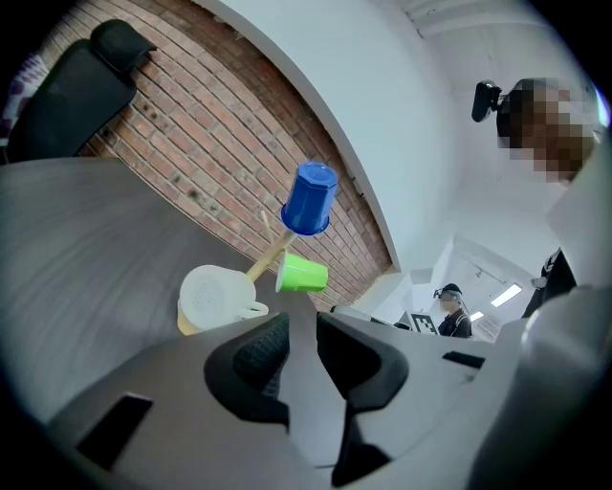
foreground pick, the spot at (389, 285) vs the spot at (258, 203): The spot at (258, 203).
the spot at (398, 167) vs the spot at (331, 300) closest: The spot at (398, 167).
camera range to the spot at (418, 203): 0.909 m.
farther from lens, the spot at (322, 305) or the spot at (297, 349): The spot at (322, 305).
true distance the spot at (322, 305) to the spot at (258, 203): 0.940 m.
